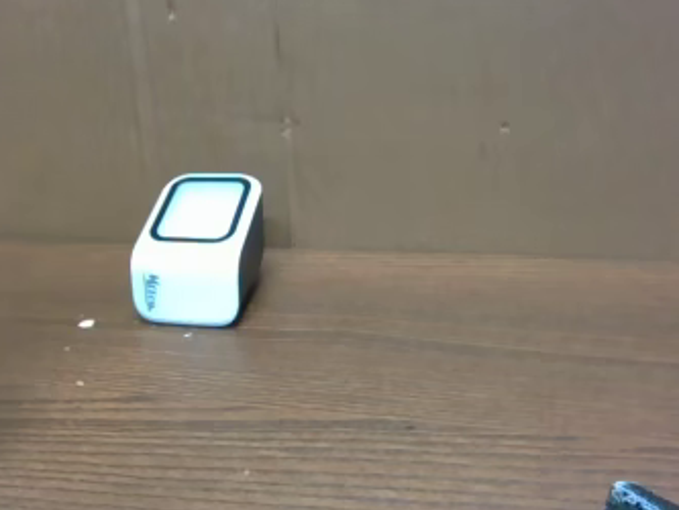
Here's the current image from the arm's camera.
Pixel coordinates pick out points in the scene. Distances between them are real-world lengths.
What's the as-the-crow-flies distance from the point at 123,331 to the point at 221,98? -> 244 millimetres
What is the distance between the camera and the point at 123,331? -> 520 millimetres
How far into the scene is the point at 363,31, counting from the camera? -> 586 millimetres
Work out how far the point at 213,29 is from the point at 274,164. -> 136 millimetres
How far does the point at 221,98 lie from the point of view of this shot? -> 628 millimetres
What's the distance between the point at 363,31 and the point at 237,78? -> 124 millimetres
